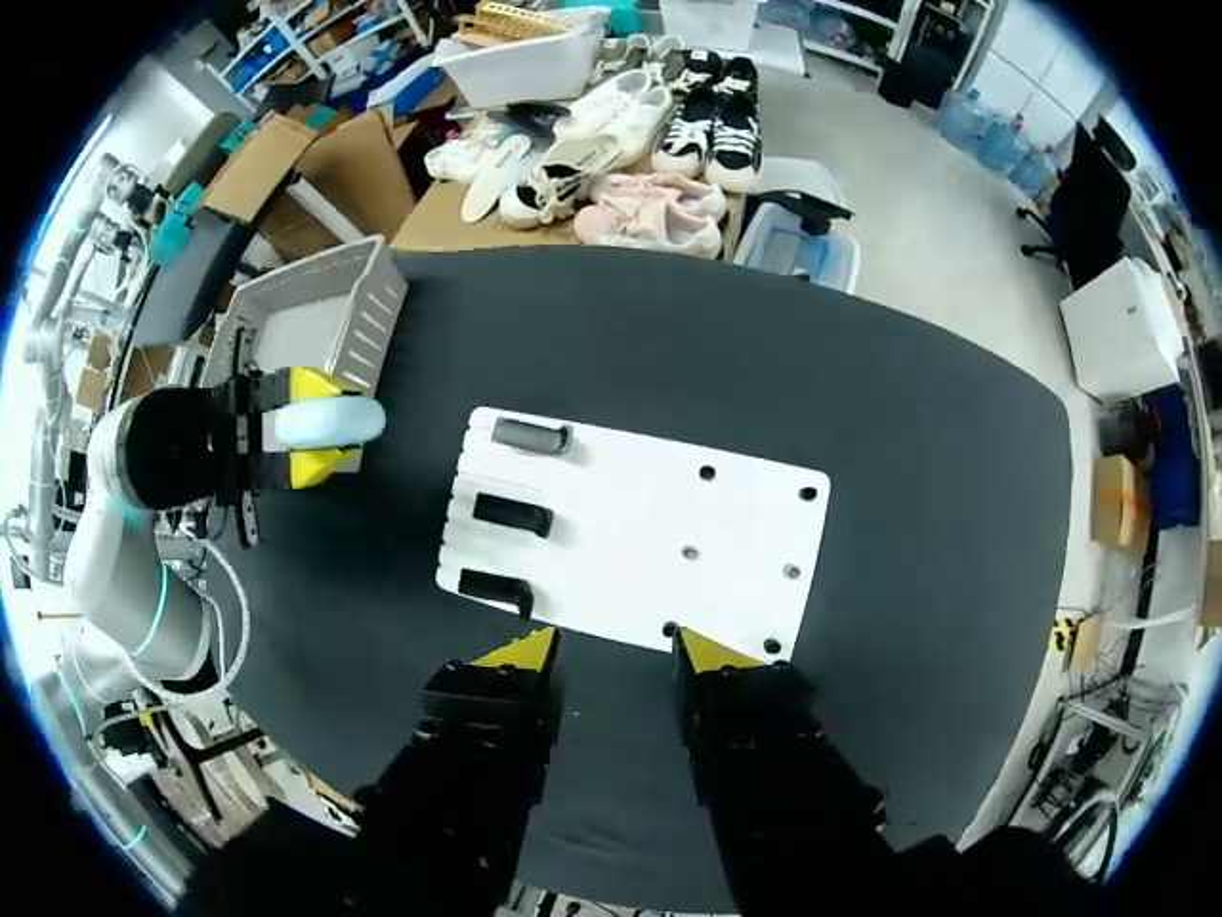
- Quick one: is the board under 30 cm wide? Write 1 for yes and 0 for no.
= 1
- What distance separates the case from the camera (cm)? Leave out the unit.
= 14.5
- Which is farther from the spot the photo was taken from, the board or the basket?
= basket
